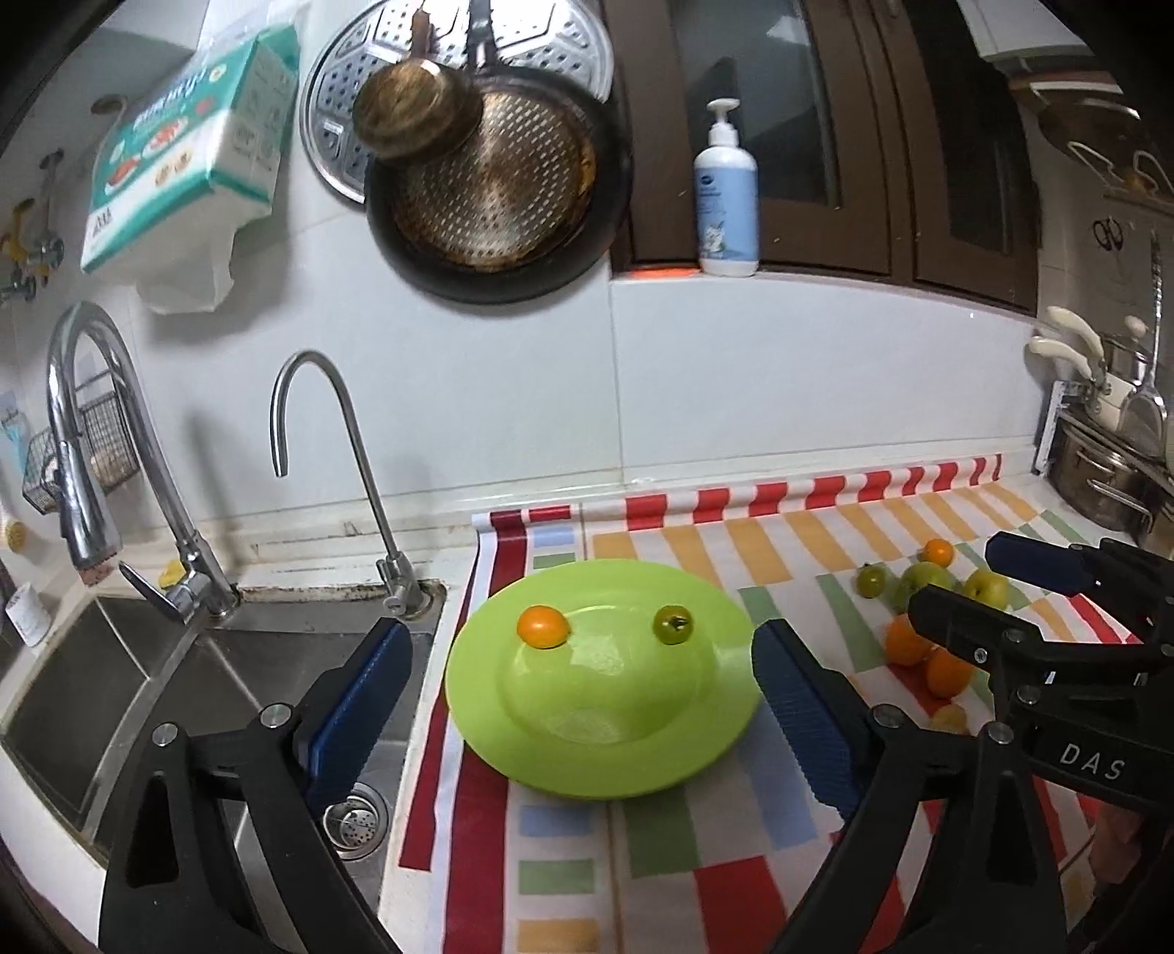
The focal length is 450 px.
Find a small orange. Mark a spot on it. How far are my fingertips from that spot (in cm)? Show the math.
Where the fingertips would meet: at (581, 616), depth ≈ 13.1 cm
Small orange: at (544, 627), depth ≈ 31.5 cm
Ahead = object depth - fingertip depth = 31.5 - 13.1 = 18.4 cm
Right of the fingertips ≈ -2.7 cm
Down from the fingertips ≈ 5.8 cm
Straight-line distance = sqrt(ahead^2 + right^2 + down^2) = sqrt(18.4^2 + (-2.7)^2 + 5.8^2) = 19.5 cm
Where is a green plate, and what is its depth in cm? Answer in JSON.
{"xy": [613, 713], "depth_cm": 27.1}
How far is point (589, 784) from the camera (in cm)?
21.4
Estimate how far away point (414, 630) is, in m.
0.388
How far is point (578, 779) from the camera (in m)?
0.218
